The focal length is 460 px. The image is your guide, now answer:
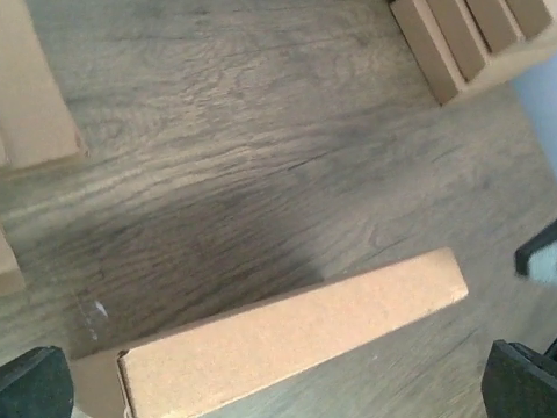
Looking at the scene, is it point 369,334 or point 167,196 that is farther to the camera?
point 167,196

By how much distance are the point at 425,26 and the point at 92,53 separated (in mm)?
364

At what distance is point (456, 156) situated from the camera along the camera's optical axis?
0.526m

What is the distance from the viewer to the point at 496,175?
556 millimetres

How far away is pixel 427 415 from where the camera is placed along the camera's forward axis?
0.401 metres

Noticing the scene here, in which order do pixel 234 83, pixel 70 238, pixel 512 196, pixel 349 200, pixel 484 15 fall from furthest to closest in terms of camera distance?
pixel 512 196 → pixel 484 15 → pixel 349 200 → pixel 234 83 → pixel 70 238

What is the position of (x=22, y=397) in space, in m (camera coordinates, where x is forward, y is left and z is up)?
(0.078, 0.044, -0.033)

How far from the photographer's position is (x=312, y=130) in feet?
1.385

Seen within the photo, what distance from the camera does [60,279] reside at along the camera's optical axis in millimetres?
280

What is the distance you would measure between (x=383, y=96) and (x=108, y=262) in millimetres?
332

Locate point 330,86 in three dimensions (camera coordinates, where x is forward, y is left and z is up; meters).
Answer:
(0.450, -0.051, 0.121)

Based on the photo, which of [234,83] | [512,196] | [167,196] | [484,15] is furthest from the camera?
[512,196]

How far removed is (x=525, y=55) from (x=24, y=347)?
1.905ft

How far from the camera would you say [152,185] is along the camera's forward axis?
32.8 cm

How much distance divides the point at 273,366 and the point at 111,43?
275 millimetres

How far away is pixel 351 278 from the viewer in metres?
0.230

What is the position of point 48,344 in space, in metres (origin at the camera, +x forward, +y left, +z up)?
(0.268, 0.137, -0.080)

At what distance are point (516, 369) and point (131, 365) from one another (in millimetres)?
129

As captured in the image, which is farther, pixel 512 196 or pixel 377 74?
pixel 512 196

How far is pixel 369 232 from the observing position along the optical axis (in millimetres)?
424

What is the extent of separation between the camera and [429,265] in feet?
0.851

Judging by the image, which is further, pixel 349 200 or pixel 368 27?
pixel 368 27

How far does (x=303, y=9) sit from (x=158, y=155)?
234 mm
